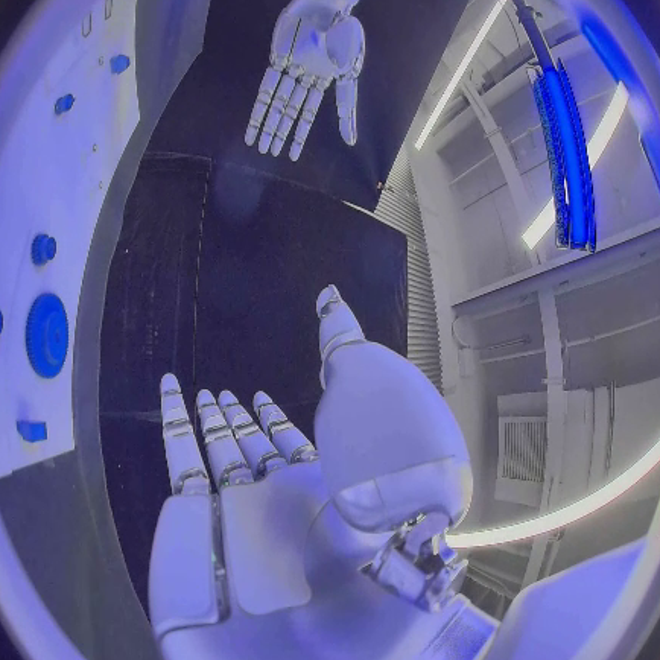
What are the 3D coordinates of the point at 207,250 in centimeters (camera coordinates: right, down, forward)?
(-46.6, -24.8, 68.0)

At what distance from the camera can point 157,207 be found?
0.573 meters

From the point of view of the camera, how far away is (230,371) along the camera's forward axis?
0.672 m

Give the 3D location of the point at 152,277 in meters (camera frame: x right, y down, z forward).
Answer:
(-0.637, -0.158, 0.565)

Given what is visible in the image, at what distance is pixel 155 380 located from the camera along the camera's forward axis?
551 millimetres

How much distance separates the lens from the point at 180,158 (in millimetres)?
646

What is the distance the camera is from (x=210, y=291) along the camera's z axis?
0.678 m

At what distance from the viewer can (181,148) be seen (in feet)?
2.092

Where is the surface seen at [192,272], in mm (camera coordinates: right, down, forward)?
(-520, -177, 662)

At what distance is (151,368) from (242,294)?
0.405m

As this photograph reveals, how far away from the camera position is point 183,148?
64.2 cm

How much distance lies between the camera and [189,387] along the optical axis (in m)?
0.626

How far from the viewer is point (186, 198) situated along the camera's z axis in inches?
25.98
